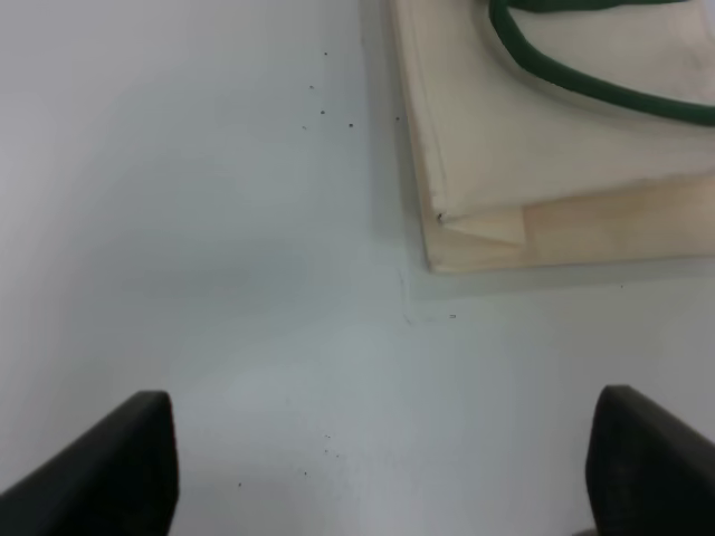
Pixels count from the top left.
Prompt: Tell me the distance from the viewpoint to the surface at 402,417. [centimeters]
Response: About 36.2 cm.

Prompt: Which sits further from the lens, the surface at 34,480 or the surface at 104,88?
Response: That would be the surface at 104,88.

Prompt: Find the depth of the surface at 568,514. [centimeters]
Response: Estimated at 33.7 cm.

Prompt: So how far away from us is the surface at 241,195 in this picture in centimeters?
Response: 43.5 cm, roughly.

